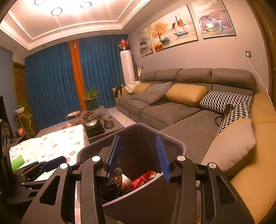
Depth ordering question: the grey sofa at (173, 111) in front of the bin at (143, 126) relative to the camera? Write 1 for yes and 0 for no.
0
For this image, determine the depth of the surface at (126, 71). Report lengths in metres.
3.143 m
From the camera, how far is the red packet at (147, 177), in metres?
0.332 m
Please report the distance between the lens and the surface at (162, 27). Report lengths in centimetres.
179.1 cm
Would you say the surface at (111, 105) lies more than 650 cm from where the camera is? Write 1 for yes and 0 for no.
0
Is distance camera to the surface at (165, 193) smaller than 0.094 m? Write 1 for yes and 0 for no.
0
